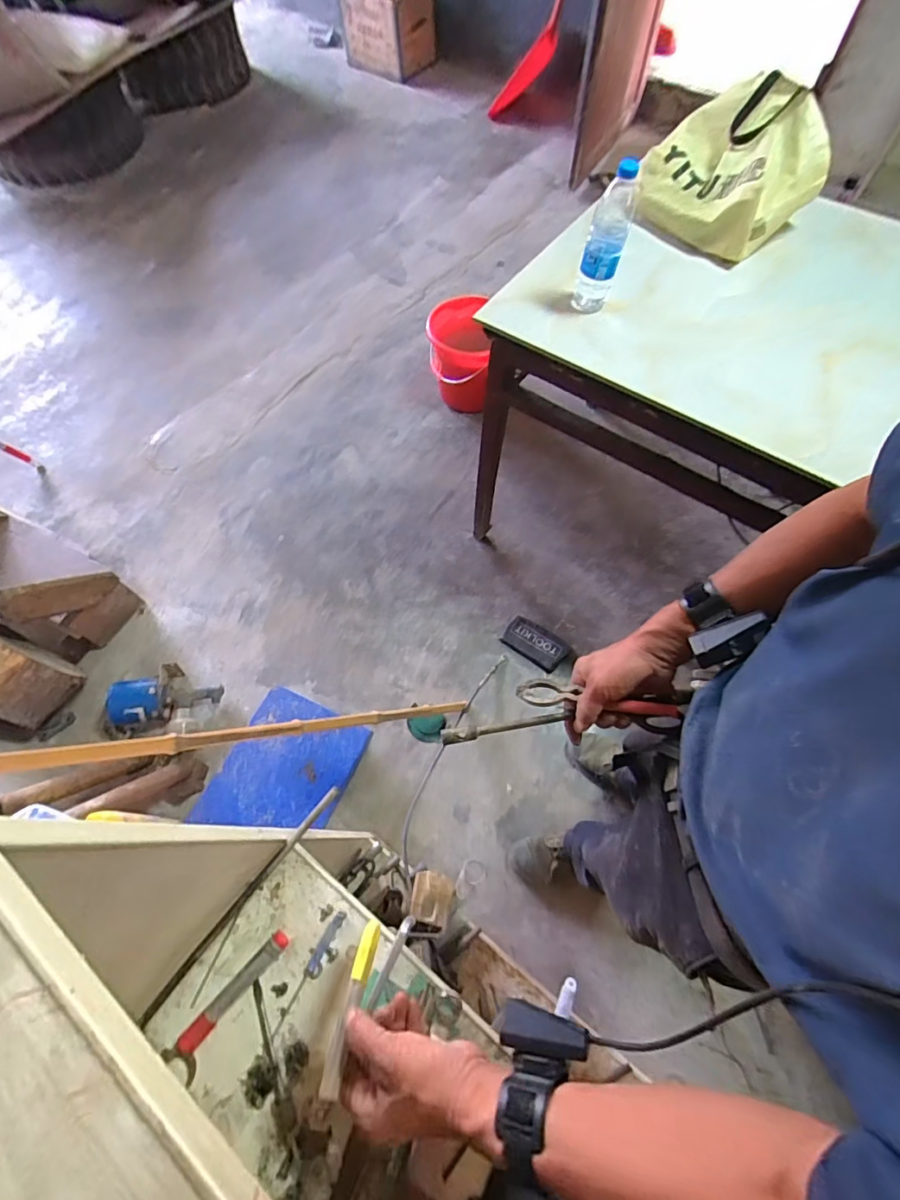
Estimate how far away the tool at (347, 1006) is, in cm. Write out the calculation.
Edge pixels: (372, 919), (323, 1102)
Actual size across the view: about 17.9 cm
Size in pixels = sqrt((372 - 323)^2 + (1102 - 919)^2) = 189 px
Focal length: about 500 px
Depth = focal length * actual size / size in pixels = 500 * 17.9 / 189 = 47.4 cm
